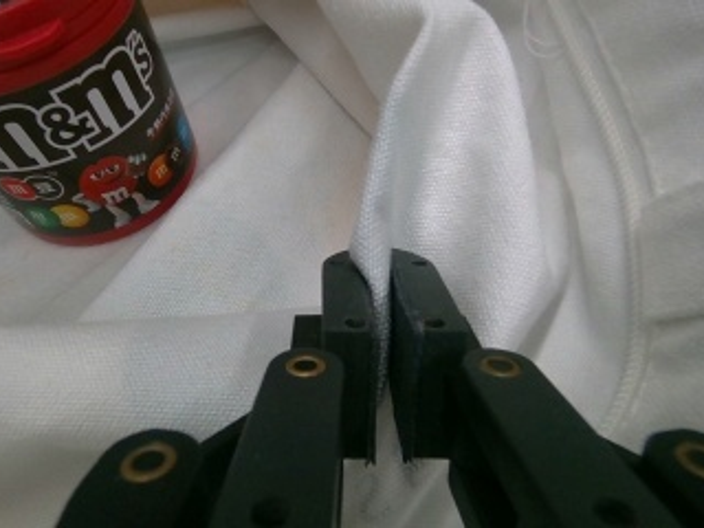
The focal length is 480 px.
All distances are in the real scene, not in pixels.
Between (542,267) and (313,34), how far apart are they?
117 millimetres

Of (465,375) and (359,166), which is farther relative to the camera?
(359,166)

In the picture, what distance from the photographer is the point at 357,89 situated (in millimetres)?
164

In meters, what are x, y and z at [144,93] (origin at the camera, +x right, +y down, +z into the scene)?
(-0.055, -0.045, 0.123)

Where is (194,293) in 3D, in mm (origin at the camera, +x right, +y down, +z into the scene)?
(-44, 8, 130)

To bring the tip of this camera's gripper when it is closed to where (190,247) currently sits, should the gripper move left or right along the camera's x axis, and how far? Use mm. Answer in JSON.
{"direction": "left", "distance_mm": 50}

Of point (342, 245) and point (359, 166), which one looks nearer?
point (342, 245)

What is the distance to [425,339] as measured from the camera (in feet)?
0.25

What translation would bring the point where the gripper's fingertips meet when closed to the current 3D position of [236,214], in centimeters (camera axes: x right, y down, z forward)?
(-3.8, -2.2, 2.8)

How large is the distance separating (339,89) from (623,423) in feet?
0.43

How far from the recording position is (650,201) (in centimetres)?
12.8

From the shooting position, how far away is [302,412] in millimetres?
61

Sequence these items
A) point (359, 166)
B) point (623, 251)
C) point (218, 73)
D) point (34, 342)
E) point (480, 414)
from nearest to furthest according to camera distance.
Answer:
point (480, 414), point (34, 342), point (623, 251), point (359, 166), point (218, 73)

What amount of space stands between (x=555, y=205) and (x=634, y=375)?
0.187ft

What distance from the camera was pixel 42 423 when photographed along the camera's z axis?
0.08 metres

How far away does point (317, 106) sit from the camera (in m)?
0.17

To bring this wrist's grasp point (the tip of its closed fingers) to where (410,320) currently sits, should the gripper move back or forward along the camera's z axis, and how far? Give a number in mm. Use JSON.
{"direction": "back", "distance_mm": 35}

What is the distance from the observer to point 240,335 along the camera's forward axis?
0.308 feet

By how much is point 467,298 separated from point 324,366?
44mm

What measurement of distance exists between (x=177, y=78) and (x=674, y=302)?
181 millimetres

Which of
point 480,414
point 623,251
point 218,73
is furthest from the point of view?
point 218,73

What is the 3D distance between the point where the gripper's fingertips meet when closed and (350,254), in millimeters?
19

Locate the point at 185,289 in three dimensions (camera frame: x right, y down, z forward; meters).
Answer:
(-0.046, 0.007, 0.129)

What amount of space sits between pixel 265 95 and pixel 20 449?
14.0 centimetres

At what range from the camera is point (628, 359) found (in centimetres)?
10.9

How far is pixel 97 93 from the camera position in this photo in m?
0.11

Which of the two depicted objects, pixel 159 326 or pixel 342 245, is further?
pixel 342 245
